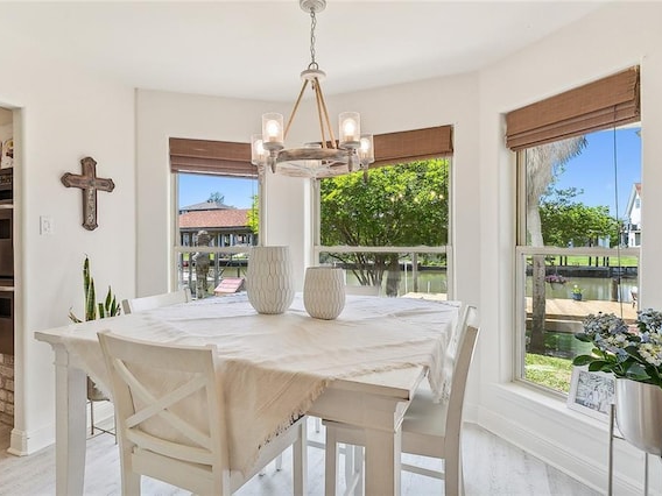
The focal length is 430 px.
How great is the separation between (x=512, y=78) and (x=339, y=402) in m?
2.39

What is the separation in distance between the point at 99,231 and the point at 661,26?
3.38 m

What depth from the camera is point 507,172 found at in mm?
2820

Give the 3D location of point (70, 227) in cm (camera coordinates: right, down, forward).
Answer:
(-170, -13, 274)

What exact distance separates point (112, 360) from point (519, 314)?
2.45m

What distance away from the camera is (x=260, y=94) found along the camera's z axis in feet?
10.9

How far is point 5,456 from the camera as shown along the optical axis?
2.38 metres

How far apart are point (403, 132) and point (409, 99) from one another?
0.23m

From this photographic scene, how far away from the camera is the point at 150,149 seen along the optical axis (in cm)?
326

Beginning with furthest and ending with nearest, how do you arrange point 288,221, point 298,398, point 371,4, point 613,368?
point 288,221 → point 371,4 → point 613,368 → point 298,398

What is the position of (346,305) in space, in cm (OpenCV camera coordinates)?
(8, 29, 215)

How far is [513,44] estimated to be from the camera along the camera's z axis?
2540 millimetres

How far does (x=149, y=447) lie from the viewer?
50.7 inches

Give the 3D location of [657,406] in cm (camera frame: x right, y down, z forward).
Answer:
(115, 56, 153)

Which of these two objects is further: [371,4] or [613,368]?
[371,4]

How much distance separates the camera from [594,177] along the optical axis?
244cm

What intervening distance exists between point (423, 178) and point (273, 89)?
4.32 ft

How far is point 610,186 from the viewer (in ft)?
7.73

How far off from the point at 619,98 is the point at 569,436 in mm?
1766

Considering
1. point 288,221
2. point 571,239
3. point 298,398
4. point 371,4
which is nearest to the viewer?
point 298,398

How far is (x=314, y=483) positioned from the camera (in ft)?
7.00

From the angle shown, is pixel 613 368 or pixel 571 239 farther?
pixel 571 239

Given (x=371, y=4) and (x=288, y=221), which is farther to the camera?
(x=288, y=221)
